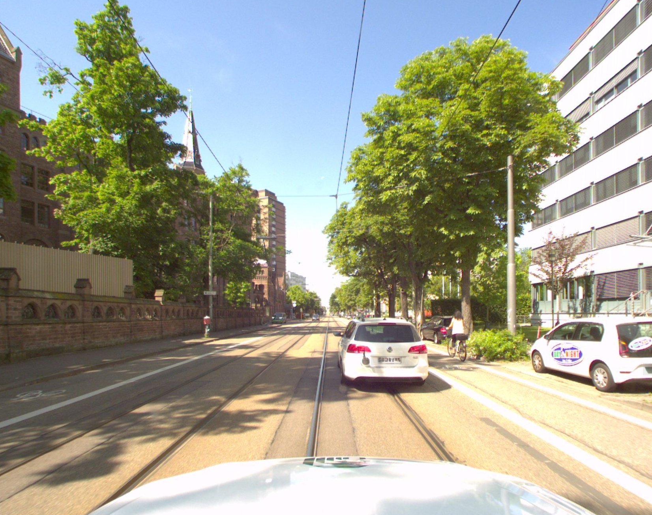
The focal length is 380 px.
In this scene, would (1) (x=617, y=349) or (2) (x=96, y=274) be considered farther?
(2) (x=96, y=274)

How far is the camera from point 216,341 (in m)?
22.5

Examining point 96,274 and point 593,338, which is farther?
point 96,274

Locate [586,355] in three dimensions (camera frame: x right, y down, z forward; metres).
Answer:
(5.56, 2.06, 7.91)

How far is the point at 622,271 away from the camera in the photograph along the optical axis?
23.9 m

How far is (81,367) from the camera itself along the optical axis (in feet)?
35.5

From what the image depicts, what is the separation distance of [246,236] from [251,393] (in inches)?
1465

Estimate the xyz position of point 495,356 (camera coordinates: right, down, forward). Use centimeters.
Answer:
(585, 336, 1283)

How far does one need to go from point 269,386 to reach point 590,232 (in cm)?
2814

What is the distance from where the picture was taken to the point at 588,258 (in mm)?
25396

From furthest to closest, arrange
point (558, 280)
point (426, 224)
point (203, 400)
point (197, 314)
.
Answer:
1. point (197, 314)
2. point (558, 280)
3. point (426, 224)
4. point (203, 400)

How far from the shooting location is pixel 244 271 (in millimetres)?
38831

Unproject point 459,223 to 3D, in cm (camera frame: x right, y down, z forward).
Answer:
(542, -127, 1573)

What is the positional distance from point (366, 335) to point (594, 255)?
26462 millimetres

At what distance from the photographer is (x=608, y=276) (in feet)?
87.2

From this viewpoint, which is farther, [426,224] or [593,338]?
[426,224]

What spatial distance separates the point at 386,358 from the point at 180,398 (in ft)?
12.4

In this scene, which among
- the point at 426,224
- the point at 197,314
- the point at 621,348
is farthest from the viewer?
the point at 197,314

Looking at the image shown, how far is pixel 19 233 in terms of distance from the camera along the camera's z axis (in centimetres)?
3632

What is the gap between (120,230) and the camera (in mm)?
22902

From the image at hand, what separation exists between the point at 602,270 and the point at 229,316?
30.2 m

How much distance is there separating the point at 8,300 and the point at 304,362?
9187 millimetres

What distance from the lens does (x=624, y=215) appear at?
2402 centimetres
